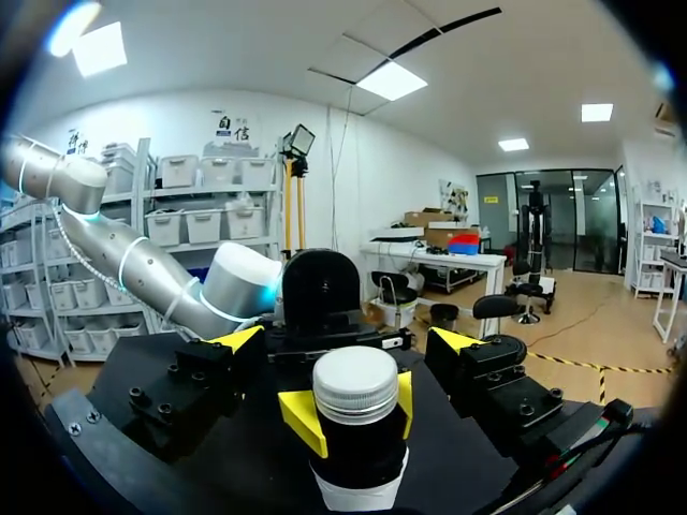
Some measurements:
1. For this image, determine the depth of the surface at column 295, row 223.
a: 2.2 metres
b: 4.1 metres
a
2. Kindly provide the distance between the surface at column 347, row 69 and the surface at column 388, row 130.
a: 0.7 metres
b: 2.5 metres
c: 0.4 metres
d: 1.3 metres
d
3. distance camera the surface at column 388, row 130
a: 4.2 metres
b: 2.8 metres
b
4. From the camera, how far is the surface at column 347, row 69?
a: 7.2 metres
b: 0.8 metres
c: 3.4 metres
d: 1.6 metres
d
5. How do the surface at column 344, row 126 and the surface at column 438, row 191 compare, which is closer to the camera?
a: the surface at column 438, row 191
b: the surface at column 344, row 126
b
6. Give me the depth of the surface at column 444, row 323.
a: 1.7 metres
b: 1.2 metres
a
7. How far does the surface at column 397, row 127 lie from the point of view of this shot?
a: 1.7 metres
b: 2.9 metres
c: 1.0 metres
b
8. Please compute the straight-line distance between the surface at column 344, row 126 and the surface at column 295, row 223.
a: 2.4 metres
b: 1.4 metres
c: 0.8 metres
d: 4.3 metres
b
